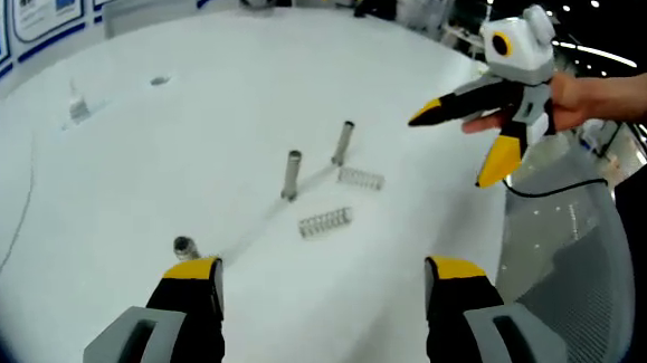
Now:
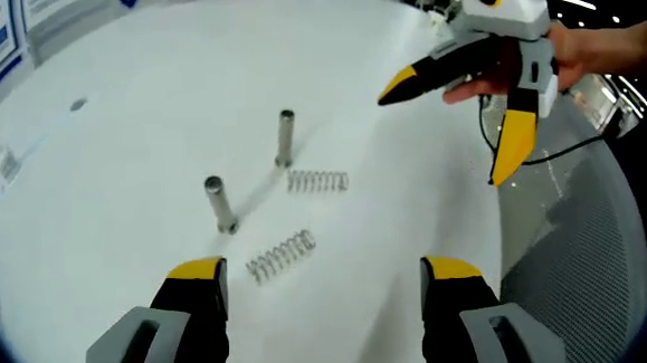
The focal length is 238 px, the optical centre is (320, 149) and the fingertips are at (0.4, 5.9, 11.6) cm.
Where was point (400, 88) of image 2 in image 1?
[426, 115]
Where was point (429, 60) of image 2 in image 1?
[452, 96]
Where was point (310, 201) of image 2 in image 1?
[352, 192]
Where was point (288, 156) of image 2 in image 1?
[342, 157]
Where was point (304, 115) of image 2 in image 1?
[358, 130]
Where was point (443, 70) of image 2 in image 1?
[462, 105]
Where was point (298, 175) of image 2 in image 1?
[347, 172]
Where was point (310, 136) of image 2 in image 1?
[362, 145]
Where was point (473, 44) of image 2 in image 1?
[488, 86]
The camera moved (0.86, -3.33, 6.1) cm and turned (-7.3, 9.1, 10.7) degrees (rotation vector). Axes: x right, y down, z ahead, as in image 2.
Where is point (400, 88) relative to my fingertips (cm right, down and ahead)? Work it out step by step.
In image 1: (426, 115)
Lens distortion: too large to triangulate
Depth ~ 20.5 cm
Right of the camera ~ 7.4 cm
Down from the camera ~ -5.6 cm
From the fingertips = (right, down, depth) - fingertips = (7.4, -5.6, 20.5) - (0.4, 5.9, 11.6) = (7.0, -11.5, 8.9) cm
Between the fingers? no
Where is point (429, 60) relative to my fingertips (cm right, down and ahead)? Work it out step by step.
In image 1: (452, 96)
Lens distortion: too large to triangulate
Depth ~ 19.2 cm
Right of the camera ~ 10.1 cm
Down from the camera ~ -8.2 cm
From the fingertips = (right, down, depth) - fingertips = (10.1, -8.2, 19.2) - (0.4, 5.9, 11.6) = (9.7, -14.1, 7.6) cm
Between the fingers? no
